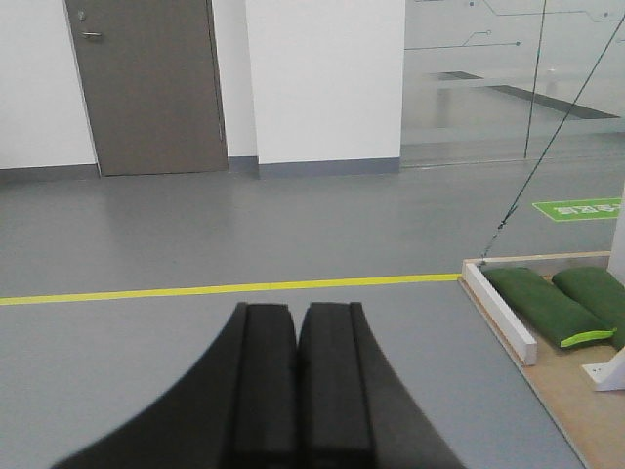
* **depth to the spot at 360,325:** 116 millimeters
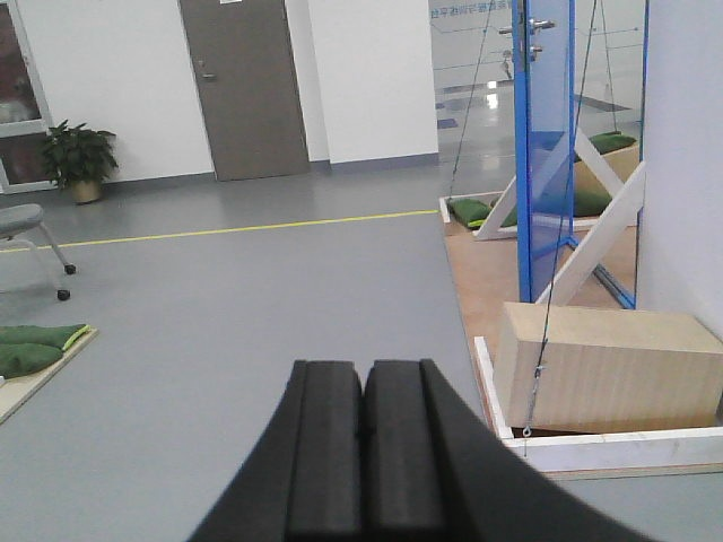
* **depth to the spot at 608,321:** 1437 millimeters
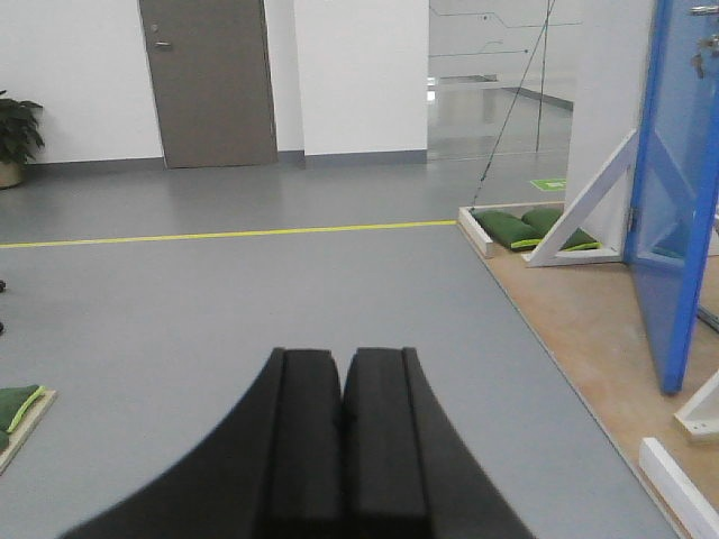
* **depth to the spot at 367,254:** 2656 millimeters
